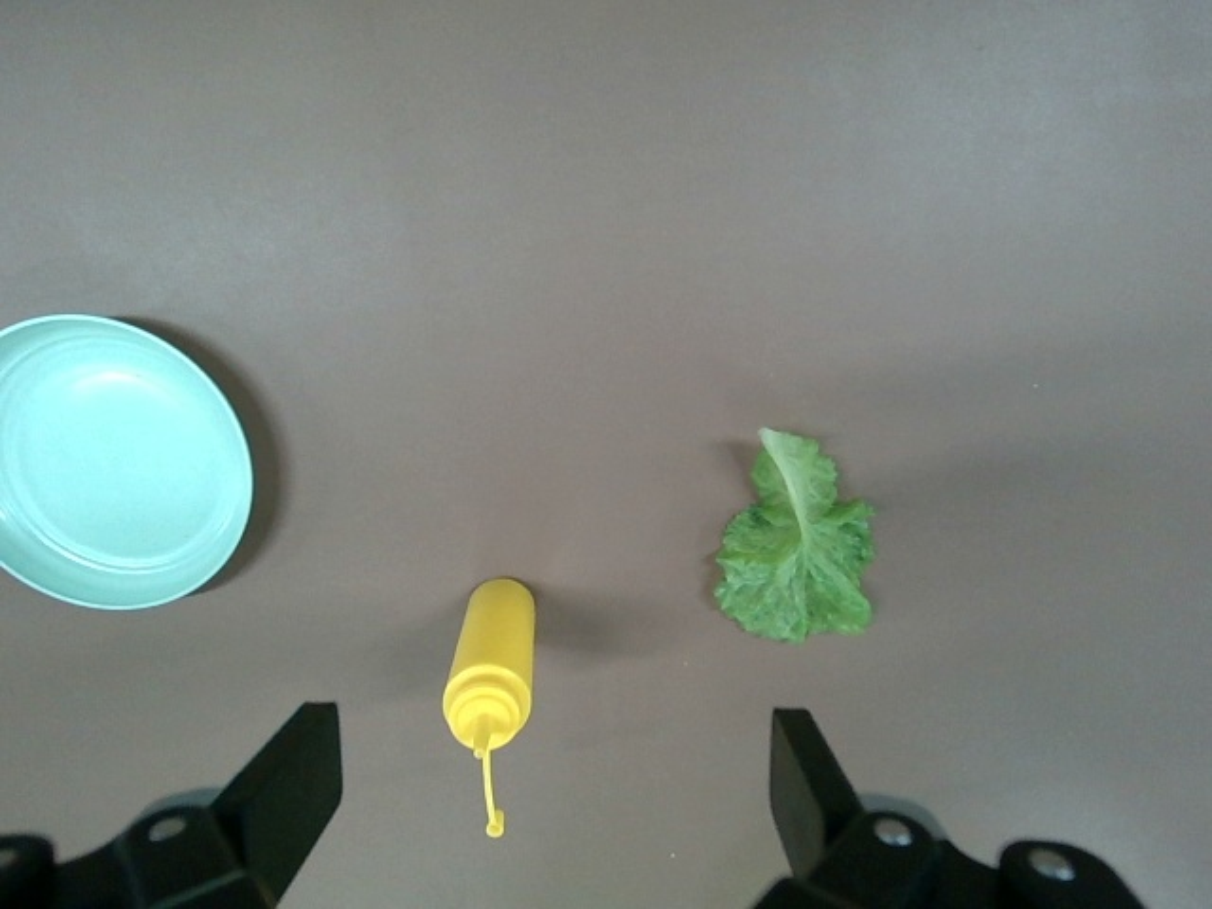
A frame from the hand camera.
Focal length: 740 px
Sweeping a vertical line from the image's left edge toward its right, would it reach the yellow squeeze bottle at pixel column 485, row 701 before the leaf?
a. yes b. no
a.
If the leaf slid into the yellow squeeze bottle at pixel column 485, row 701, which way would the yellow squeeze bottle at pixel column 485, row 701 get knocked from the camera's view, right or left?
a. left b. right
a.
